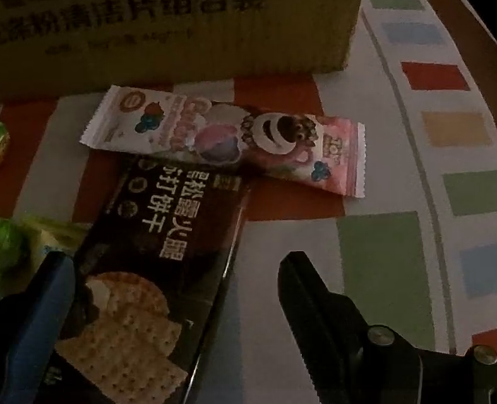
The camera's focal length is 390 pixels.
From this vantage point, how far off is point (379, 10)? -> 0.224 meters
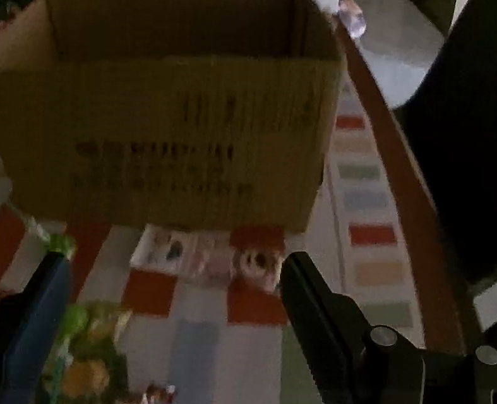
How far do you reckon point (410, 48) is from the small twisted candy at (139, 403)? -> 2.562 meters
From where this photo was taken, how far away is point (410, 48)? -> 2.240 meters
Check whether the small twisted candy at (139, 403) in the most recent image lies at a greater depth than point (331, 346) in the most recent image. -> Yes
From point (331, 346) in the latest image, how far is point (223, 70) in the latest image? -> 0.152 meters
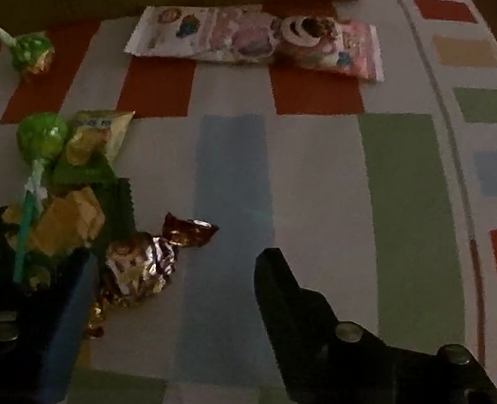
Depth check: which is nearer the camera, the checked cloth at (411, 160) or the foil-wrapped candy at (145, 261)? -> The foil-wrapped candy
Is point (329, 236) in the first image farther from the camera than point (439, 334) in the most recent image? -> Yes
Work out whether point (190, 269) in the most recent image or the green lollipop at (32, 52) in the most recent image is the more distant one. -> The green lollipop at (32, 52) in the most recent image
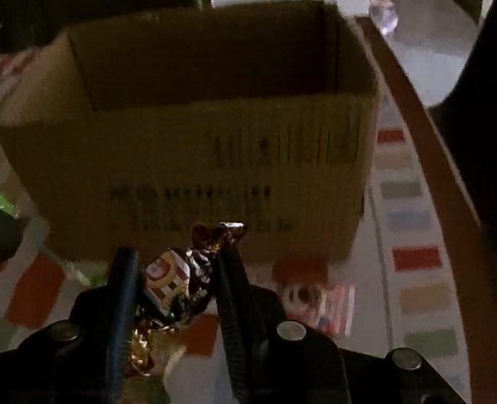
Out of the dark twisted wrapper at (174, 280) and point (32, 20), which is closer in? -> The dark twisted wrapper at (174, 280)
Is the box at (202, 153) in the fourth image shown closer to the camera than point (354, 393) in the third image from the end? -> No
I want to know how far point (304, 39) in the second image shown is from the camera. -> 0.288 meters
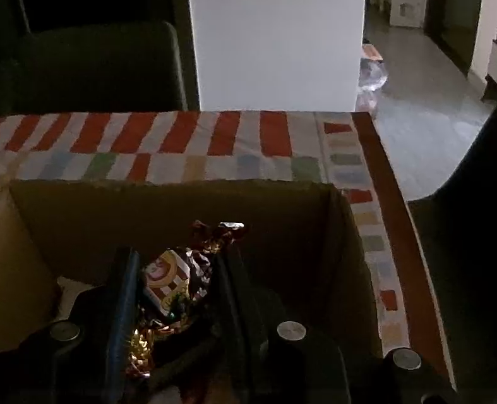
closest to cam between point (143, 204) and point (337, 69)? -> Point (143, 204)
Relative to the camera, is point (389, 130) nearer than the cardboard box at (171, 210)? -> No
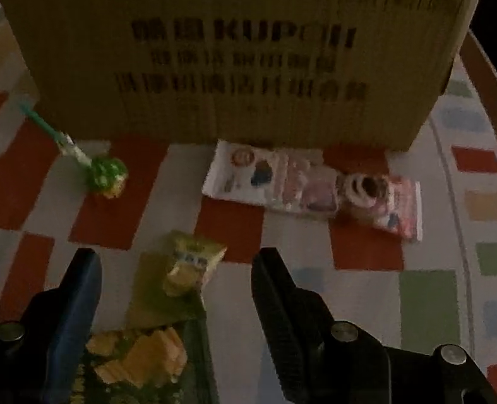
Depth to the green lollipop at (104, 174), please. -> 0.197 meters
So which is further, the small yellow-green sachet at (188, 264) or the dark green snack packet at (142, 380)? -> The small yellow-green sachet
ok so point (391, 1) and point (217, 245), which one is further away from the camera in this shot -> Point (217, 245)
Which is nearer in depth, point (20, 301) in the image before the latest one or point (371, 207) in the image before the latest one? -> Point (20, 301) in the image before the latest one
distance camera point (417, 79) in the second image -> 1.969 meters
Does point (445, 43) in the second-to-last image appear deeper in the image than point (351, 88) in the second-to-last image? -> Yes
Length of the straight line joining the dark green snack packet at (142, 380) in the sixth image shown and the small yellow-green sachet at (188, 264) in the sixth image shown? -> 0.059 meters
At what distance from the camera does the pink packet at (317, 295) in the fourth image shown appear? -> 0.268 meters
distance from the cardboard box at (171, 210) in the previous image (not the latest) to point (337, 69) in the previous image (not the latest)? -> 1.238 meters
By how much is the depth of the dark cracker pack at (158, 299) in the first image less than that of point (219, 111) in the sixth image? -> 0.090 meters
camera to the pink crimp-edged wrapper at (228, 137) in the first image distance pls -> 0.165 meters
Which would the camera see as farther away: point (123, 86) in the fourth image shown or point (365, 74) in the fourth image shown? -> Point (123, 86) in the fourth image shown
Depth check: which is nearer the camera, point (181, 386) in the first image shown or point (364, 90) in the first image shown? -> Point (181, 386) in the first image shown
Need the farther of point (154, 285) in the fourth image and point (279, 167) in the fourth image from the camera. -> Point (279, 167) in the fourth image
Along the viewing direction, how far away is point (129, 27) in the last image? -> 0.158 meters
